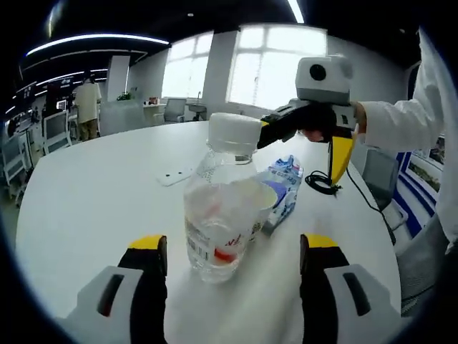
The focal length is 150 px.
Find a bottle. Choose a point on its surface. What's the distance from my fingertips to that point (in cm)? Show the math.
Where the fingertips would meet: pixel (230, 228), depth ≈ 12.4 cm
Bottle: pixel (222, 190), depth ≈ 8.9 cm
Ahead = object depth - fingertip depth = 8.9 - 12.4 = -3.5 cm
Right of the fingertips ≈ -0.4 cm
Down from the fingertips ≈ -3.9 cm
Distance = √(ahead² + right² + down²) = √((-3.5)² + (-0.4)² + (-3.9)²) = 5.3 cm
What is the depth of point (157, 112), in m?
2.86
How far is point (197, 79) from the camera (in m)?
3.02
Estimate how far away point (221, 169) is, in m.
0.09
